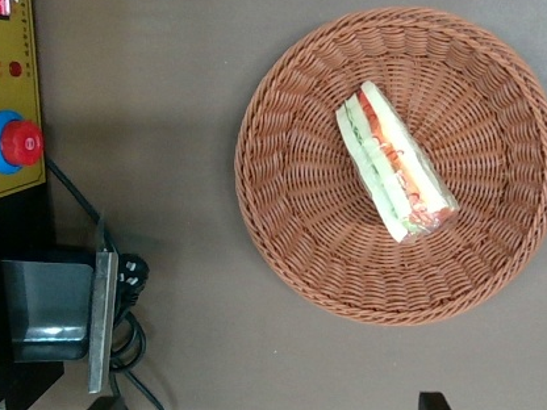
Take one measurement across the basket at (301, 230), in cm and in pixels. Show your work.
Real size ~ 29.2 cm
Opposite edges: (397, 8), (397, 325)
Size in the image = 325 - 8 = 317 px
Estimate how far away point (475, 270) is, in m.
0.50
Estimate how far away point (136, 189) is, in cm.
54.0
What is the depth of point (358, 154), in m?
0.44
